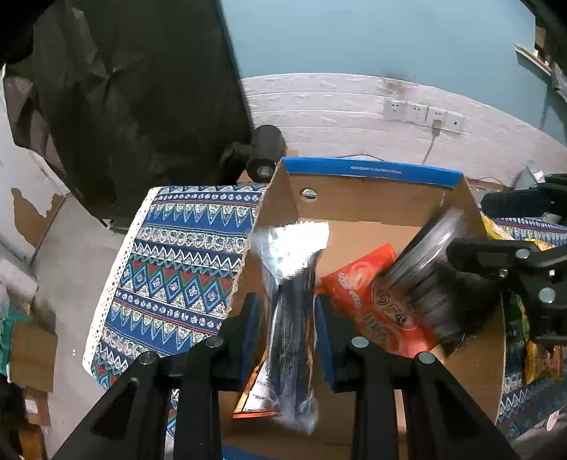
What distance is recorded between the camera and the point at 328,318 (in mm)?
95

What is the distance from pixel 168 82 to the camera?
15.21 inches

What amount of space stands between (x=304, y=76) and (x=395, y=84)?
1.035 ft

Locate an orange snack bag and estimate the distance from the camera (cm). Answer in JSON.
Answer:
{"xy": [360, 287], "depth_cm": 22.9}

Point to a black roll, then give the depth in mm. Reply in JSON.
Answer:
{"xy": [266, 150], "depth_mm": 751}

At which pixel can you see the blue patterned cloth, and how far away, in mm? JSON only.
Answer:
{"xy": [168, 269], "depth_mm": 329}

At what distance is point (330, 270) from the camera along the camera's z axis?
290mm

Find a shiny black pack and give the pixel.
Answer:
[427, 272]

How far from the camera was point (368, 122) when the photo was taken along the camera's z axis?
2.461 ft

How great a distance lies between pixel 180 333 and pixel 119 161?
0.426 metres

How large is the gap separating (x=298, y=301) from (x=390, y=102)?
32.39 inches

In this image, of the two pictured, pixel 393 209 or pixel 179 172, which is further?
pixel 179 172

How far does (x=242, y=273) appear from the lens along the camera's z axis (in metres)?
0.181

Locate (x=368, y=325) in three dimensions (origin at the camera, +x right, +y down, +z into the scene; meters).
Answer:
(0.086, 0.096, 0.204)

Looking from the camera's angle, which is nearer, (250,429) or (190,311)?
(250,429)

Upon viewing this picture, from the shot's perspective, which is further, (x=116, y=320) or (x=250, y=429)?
(x=116, y=320)

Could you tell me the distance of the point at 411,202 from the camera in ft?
0.864

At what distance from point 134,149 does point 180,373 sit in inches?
19.67

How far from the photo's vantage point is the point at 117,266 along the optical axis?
0.331 metres

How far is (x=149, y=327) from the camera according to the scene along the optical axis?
0.276 metres

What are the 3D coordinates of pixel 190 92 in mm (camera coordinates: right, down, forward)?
(-238, -356, 467)
